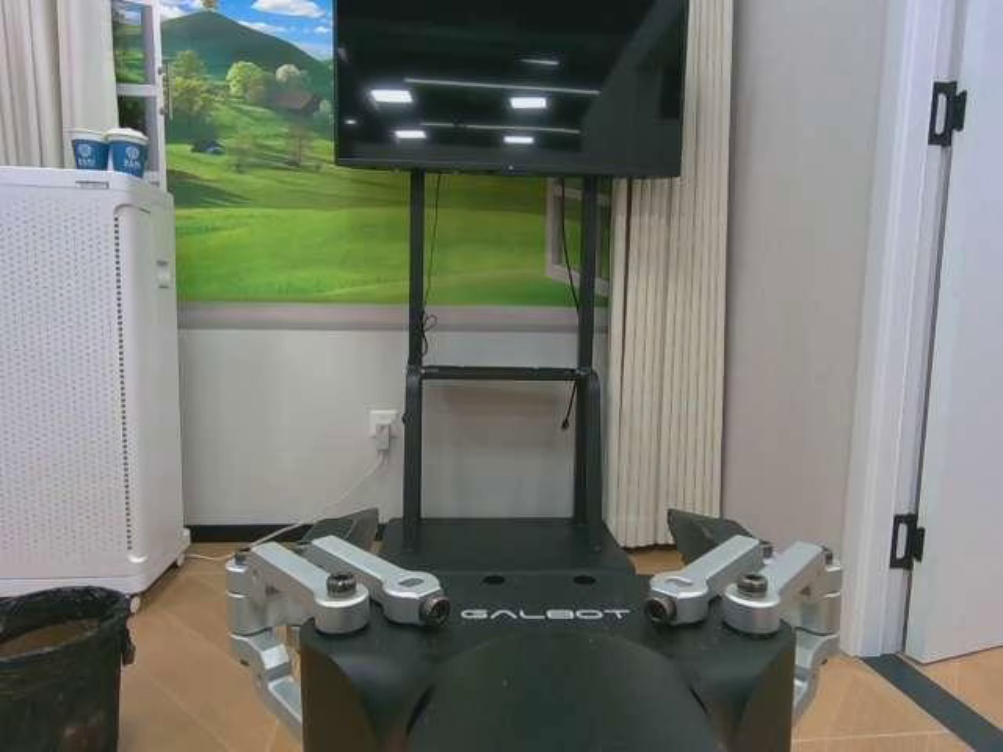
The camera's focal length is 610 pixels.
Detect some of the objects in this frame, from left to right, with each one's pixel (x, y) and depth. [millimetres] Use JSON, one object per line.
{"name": "beige curtain", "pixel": [57, 69], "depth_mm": 1662}
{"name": "black trash can", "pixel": [63, 652], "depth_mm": 884}
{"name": "blue paper cup", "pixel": [90, 148], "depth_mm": 1473}
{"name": "white air purifier", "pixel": [91, 470], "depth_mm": 1445}
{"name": "blue paper cup", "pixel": [127, 146], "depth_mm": 1474}
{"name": "green landscape mural", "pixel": [265, 210], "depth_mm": 1871}
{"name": "white power plug", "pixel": [381, 422], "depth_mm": 1970}
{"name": "black flat-screen tv", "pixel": [508, 86], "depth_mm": 1659}
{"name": "black tv stand", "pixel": [583, 541], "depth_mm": 1822}
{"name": "beige curtain", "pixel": [668, 298], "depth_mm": 1887}
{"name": "white door", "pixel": [956, 602], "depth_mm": 1355}

